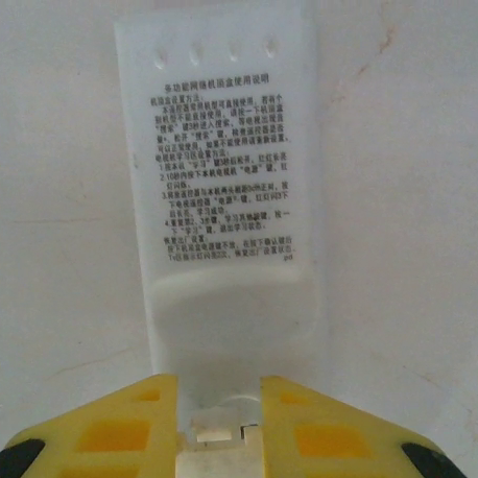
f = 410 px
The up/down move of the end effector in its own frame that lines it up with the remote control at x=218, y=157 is 4.8 centimetres up.
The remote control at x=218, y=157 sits 5.6 centimetres from the gripper's fingertips.
